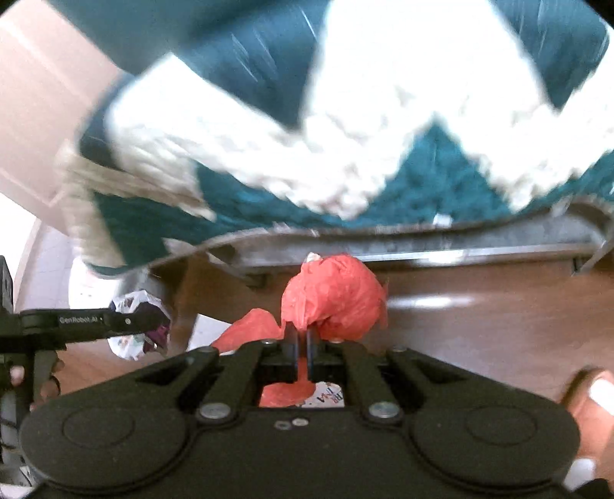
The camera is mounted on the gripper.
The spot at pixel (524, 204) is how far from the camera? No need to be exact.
Looking through the camera, the spot at pixel (524, 204) is about 17 cm away.
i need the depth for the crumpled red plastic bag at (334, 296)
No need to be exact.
In camera coordinates, the crumpled red plastic bag at (334, 296) has a depth of 14 cm.
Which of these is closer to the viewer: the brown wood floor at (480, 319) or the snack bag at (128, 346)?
Out of the brown wood floor at (480, 319) and the snack bag at (128, 346), closest to the camera is the snack bag.
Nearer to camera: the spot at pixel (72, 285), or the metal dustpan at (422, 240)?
Of the spot at pixel (72, 285) and the metal dustpan at (422, 240), the shallower in depth is the metal dustpan at (422, 240).
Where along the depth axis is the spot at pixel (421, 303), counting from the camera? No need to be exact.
The camera depth at the spot at pixel (421, 303) is 39 cm.
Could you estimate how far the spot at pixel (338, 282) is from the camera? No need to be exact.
The range from the camera to the spot at pixel (338, 282) is 14 cm.
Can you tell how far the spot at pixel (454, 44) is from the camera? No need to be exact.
Looking through the camera, the spot at pixel (454, 44) is about 8 cm away.
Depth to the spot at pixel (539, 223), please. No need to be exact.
Relative to the camera, the spot at pixel (539, 223) sits at a depth of 26 cm.
